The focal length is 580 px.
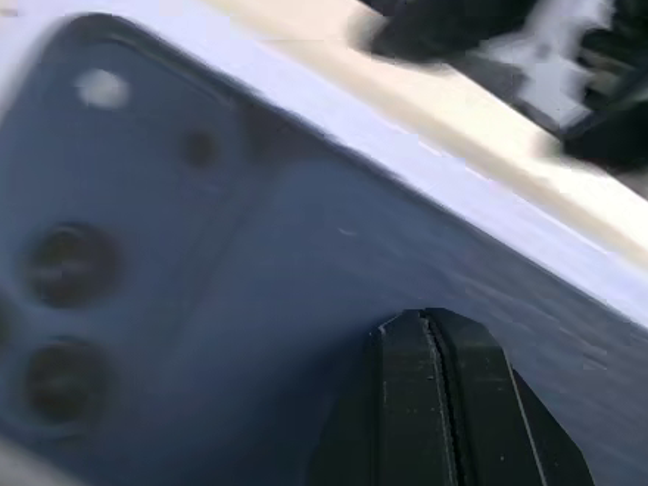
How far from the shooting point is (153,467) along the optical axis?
9.7 centimetres

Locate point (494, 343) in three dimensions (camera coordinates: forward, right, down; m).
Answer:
(0.077, 0.023, 0.014)

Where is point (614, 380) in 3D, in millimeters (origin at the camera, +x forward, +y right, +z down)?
(98, 52, 24)

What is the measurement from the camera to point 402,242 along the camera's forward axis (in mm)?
100

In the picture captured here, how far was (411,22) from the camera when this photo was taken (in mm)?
192

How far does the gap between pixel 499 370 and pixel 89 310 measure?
0.07 metres

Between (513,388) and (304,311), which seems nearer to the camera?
(513,388)

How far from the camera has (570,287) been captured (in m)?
0.10

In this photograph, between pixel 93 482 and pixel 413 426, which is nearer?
pixel 413 426

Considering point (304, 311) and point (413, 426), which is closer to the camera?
point (413, 426)

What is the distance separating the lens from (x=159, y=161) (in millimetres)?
102

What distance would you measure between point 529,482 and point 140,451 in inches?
2.61

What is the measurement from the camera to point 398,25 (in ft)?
0.63

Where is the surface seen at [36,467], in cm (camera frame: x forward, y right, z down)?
(9.9, -4.8, 3.8)

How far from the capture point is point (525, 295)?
0.10 m

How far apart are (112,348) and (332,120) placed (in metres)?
0.05

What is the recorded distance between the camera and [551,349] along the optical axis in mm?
99

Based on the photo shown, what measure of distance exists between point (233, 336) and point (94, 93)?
4.8 centimetres

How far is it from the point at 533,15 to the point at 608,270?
0.12m

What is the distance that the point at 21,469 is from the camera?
9.9 cm

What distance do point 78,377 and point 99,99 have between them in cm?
4.8
